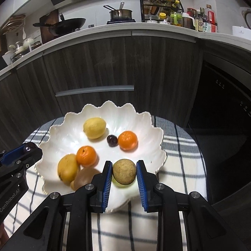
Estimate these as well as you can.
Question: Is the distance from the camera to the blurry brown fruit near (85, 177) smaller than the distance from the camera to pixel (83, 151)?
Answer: Yes

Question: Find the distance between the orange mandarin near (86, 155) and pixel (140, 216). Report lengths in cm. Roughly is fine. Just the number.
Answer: 17

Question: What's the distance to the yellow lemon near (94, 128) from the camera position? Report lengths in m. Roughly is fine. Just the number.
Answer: 0.28

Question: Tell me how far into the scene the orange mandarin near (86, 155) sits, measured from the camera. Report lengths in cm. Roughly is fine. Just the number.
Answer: 24

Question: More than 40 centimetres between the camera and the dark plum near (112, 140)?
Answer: No

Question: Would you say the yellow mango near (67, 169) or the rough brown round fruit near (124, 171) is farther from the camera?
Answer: yellow mango

